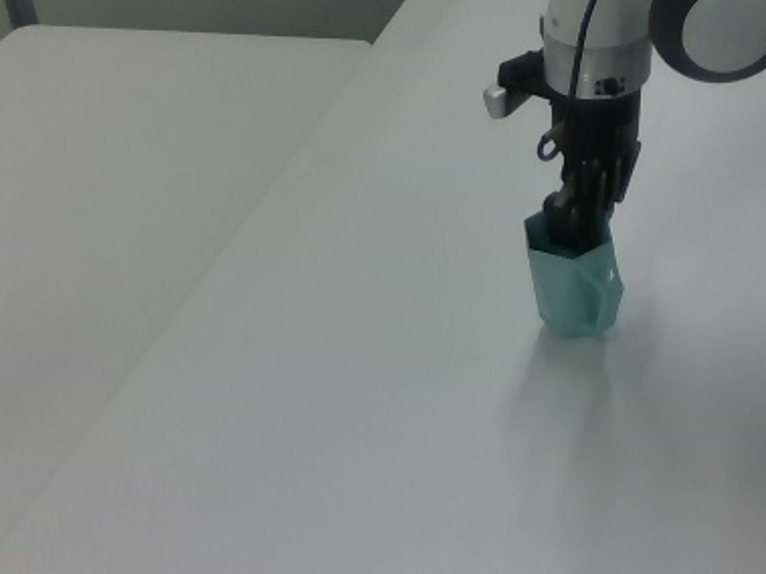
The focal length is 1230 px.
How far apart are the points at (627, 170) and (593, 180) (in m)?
0.065
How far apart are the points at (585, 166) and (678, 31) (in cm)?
20.3
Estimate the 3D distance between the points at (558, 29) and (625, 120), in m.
0.102
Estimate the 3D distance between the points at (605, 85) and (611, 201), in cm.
15.4
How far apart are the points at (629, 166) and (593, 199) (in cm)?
5.8
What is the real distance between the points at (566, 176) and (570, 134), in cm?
4.1
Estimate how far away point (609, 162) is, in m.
1.091
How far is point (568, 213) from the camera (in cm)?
106.3
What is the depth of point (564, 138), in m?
1.050
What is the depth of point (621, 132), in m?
1.035
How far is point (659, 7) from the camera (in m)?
0.878
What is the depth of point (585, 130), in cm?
103.1
